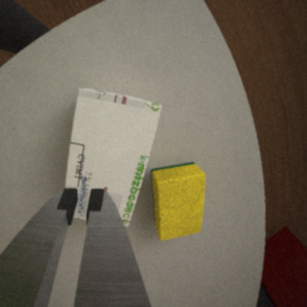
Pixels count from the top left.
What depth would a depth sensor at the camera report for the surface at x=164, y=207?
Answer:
roughly 0.211 metres
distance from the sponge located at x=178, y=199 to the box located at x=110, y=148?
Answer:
roughly 0.100 metres
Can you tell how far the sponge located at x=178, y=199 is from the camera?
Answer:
roughly 0.211 metres
